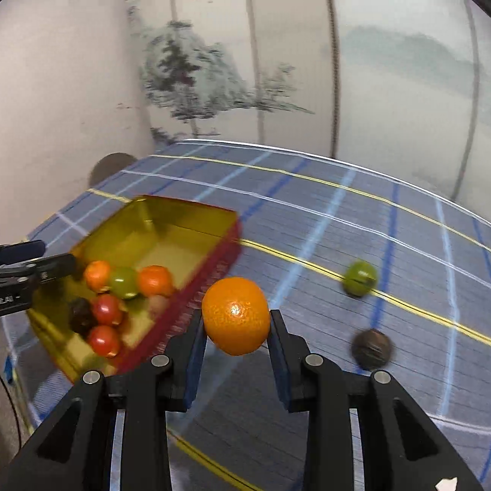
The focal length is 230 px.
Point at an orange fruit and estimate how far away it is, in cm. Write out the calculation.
Position in the image: (154, 278)
Edge pixels: (155, 265), (156, 295)
Apparent size = sqrt((156 - 155)^2 + (295 - 265)^2) = 30 px
Physical size: about 3.1 cm
Depth = focal length * physical size / apparent size = 230 * 3.1 / 30 = 23.8 cm
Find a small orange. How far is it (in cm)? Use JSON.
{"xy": [97, 271], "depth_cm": 23.8}
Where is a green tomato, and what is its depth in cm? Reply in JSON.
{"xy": [360, 282], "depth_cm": 19.8}
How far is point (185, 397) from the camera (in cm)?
6.4
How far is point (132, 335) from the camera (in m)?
0.21
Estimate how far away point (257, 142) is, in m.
1.15
